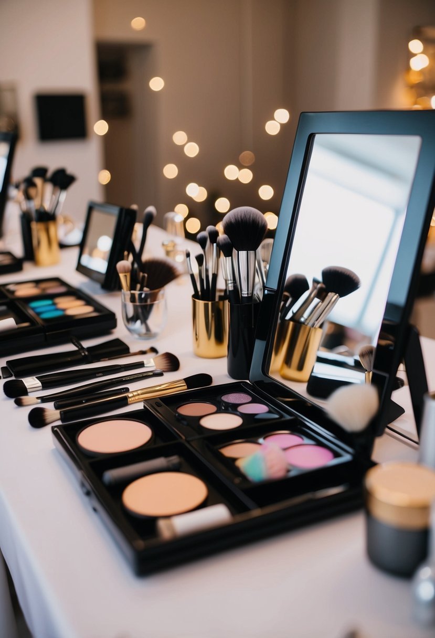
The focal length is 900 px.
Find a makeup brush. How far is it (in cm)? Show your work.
Position in the image: (115, 401)
Edge pixels: (29, 421), (212, 379)
Span in the image = sqrt((212 - 29)**2 + (421 - 379)**2) = 188 px
True span ~ 16.4 cm
Depth = focal length * true span / span in the image = 900 * 16.4 / 188 = 78.5 cm
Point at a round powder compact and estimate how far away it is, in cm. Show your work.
Position in the image: (164, 495)
Edge pixels: (121, 499), (207, 489)
Span in the image = sqrt((207 - 121)**2 + (499 - 489)**2) = 87 px
True span ~ 6.2 cm
Depth = focal length * true span / span in the image = 900 * 6.2 / 87 = 64.1 cm
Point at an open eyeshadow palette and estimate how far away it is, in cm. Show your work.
Position in the image: (204, 474)
Edge pixels: (77, 476), (365, 469)
Span in the image = sqrt((365 - 77)**2 + (476 - 469)**2) = 288 px
True span ~ 21.2 cm
Depth = focal length * true span / span in the image = 900 * 21.2 / 288 = 66.2 cm
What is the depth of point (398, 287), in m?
0.677
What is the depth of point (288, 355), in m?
0.787
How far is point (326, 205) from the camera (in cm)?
76.0
